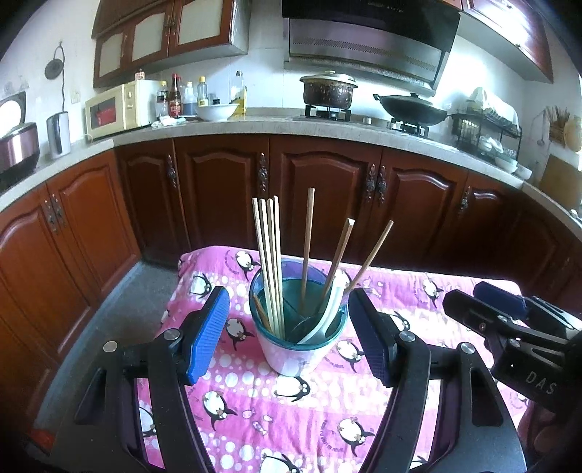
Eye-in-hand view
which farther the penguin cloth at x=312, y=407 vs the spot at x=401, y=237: The spot at x=401, y=237
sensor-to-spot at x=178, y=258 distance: 1.09 meters
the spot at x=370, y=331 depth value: 0.08 meters
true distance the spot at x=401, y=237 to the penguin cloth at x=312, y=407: 0.79 meters
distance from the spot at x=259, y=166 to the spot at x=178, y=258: 0.69 meters
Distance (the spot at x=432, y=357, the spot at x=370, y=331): 0.03 meters
